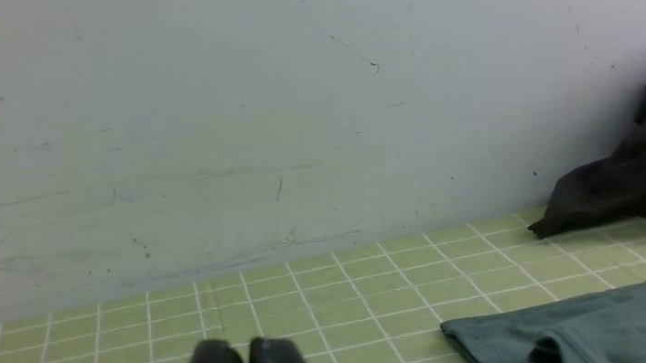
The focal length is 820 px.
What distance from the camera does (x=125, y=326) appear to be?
75.1 centimetres

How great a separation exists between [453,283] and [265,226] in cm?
19.9

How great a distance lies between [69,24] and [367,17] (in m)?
0.276

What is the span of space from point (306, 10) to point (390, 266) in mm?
256

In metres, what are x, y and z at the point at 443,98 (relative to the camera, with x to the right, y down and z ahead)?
(0.118, -0.083, 0.843)

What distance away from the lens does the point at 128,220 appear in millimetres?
797

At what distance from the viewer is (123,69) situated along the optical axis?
742 mm

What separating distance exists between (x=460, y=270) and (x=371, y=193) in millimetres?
130

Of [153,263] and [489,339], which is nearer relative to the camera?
[489,339]

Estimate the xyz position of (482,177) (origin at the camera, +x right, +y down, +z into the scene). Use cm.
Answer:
(16.4, -0.4, 88.5)

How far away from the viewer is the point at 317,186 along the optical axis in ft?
2.755

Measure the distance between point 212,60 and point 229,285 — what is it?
22.0 centimetres

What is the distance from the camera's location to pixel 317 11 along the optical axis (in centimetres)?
77.4

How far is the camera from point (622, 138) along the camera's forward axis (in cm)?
91.3

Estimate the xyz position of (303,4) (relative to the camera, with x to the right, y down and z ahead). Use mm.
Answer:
(-18, -164, 768)

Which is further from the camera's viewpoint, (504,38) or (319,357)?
(504,38)

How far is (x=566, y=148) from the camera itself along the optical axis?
2.950 feet

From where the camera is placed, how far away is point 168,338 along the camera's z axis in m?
0.718

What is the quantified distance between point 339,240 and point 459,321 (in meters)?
0.218

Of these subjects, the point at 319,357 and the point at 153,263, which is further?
the point at 153,263

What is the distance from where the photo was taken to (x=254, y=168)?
2.673 feet
